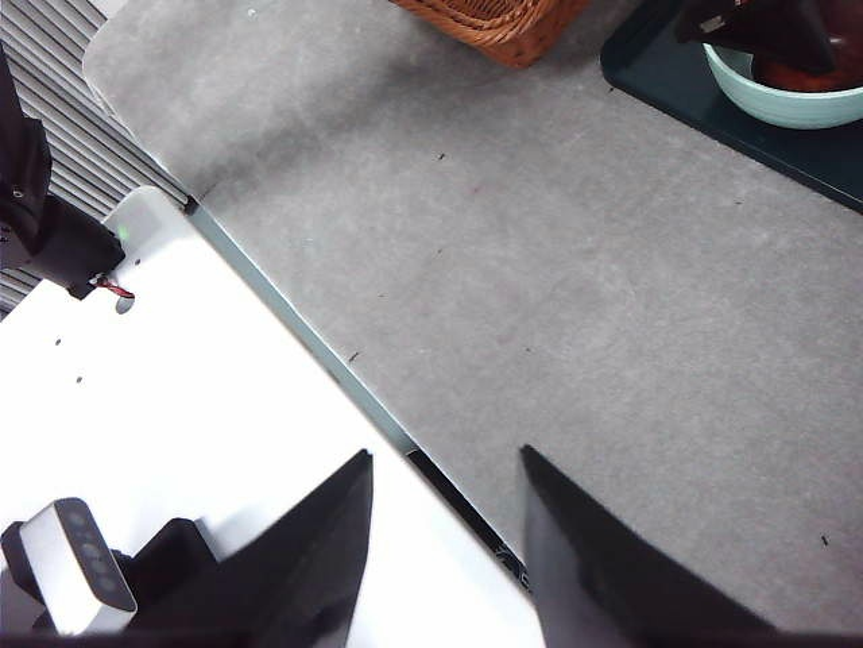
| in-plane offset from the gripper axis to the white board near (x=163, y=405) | 0.201 m to the left, 0.143 m down. |
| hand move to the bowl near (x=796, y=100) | 0.172 m to the right, 0.065 m up, 0.212 m forward. |
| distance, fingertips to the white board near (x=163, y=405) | 0.377 m. |
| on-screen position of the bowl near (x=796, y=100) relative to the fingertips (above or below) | Above. |
